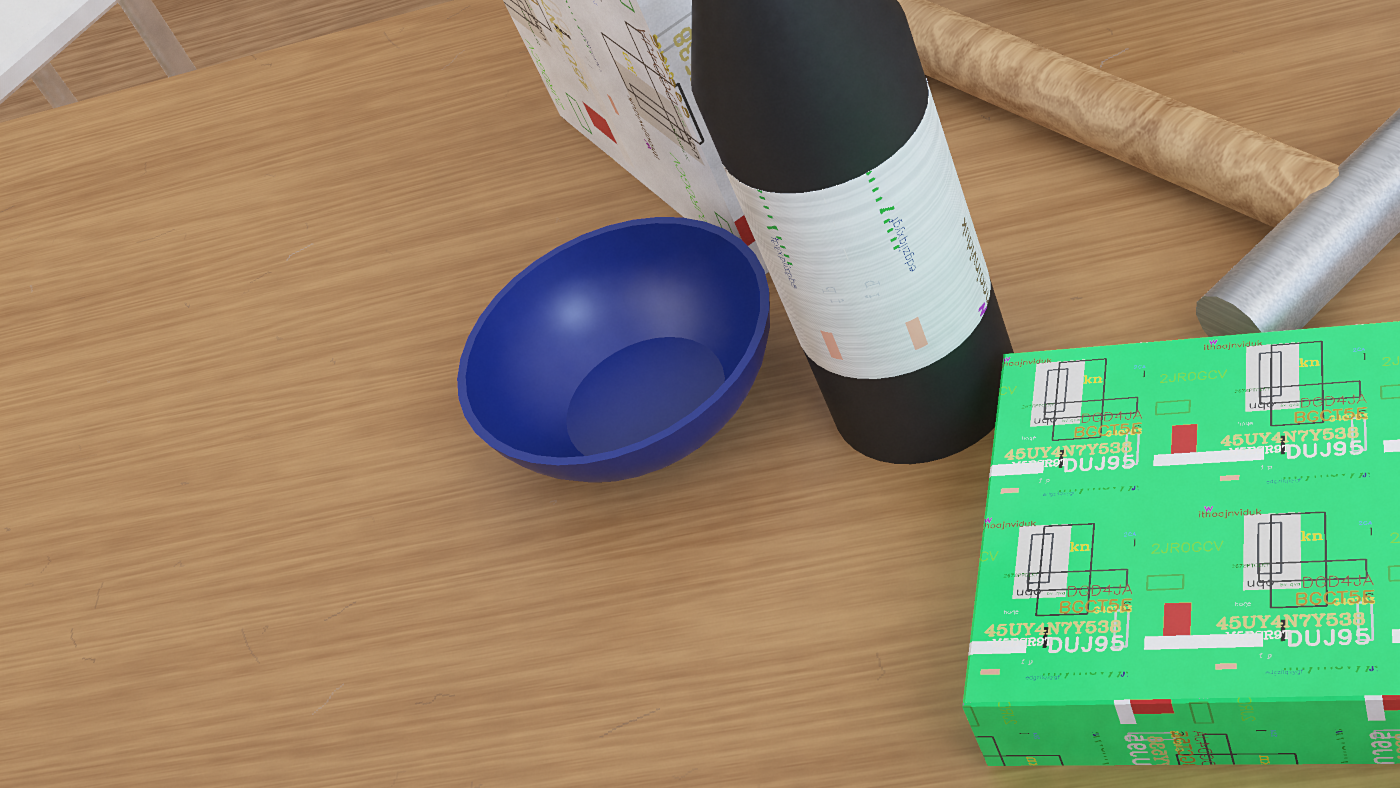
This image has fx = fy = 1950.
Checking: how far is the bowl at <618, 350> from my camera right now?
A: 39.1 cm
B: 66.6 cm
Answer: B
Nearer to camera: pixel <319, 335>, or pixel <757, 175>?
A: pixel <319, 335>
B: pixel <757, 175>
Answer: B
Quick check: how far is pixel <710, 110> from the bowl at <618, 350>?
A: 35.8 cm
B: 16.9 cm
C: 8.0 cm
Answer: B
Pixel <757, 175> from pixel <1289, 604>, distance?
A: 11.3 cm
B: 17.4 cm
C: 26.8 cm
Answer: B
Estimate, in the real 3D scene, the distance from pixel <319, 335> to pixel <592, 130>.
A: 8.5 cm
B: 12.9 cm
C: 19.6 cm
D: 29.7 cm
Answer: B
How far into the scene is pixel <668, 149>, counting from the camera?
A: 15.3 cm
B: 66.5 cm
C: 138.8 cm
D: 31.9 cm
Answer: B
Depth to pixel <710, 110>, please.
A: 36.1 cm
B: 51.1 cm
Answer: B
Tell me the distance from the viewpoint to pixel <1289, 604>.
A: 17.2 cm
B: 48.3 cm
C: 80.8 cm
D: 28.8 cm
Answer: B
